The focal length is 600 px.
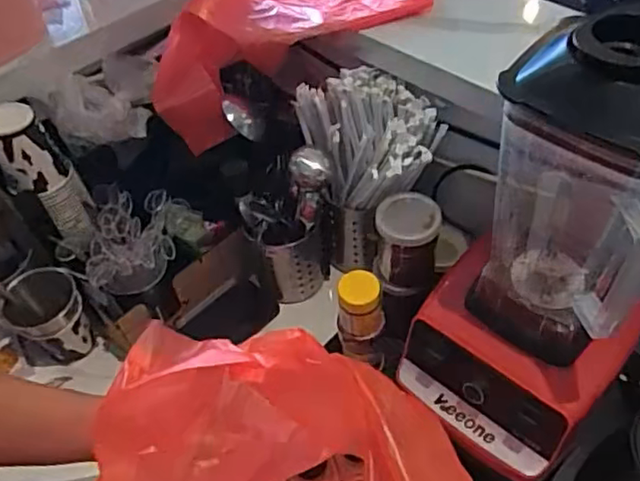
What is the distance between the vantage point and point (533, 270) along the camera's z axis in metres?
0.560

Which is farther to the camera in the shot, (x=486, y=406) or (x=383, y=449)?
(x=486, y=406)

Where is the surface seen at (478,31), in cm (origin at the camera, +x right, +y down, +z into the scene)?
(18.5, -24.3, 68.5)

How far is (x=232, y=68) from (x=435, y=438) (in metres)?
0.538

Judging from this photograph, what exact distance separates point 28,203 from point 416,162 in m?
0.437

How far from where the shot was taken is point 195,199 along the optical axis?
0.751 m

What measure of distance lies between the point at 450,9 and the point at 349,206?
0.861 feet

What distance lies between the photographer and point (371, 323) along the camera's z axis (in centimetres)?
65.9

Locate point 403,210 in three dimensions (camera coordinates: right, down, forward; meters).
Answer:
(0.091, -0.032, 0.642)

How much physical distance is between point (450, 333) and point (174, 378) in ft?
1.044

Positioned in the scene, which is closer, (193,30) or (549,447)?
(549,447)

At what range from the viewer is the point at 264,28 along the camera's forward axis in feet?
2.275

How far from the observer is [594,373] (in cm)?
52.8

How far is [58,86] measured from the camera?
69.8 centimetres

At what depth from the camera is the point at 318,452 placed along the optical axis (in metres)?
0.447

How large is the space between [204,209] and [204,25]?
21.6cm

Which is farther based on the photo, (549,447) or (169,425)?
(549,447)

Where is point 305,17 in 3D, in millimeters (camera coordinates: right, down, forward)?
(-17, -263, 708)

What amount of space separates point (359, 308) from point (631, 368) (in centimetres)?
33.3

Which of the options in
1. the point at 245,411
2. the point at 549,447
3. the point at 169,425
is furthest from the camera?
the point at 549,447

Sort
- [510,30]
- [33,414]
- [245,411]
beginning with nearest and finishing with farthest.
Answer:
[245,411] → [33,414] → [510,30]

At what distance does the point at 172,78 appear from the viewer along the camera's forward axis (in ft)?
2.321

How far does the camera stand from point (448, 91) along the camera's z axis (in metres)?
0.650
